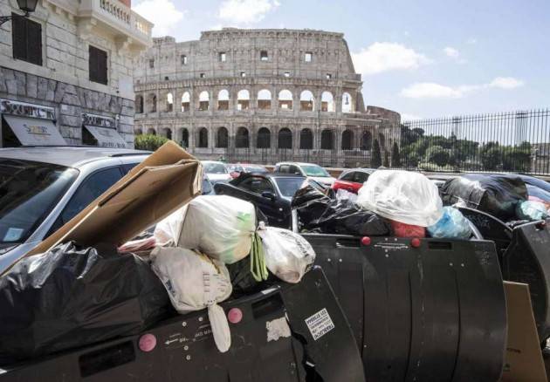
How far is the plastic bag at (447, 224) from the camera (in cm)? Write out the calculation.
Opposite edges: (426, 229), (472, 230)
True size ≈ 35.7 cm
Size in the image = sqrt((472 - 426)^2 + (230 - 229)^2) = 46 px
Focal length ≈ 440 px
Depth = focal length * true size / size in the image = 440 * 35.7 / 46 = 341.5 cm
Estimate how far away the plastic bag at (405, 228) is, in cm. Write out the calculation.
Opposite edges: (391, 227), (425, 235)
True size ≈ 27.1 cm
Size in the image = sqrt((425 - 391)^2 + (235 - 227)^2) = 35 px
Depth = focal length * true size / size in the image = 440 * 27.1 / 35 = 340.7 cm
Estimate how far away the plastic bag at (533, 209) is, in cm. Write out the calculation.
Opposite edges: (516, 211), (549, 211)
True size ≈ 35.5 cm
Size in the image = 549 - 516 = 33 px
Depth = focal length * true size / size in the image = 440 * 35.5 / 33 = 473.3 cm
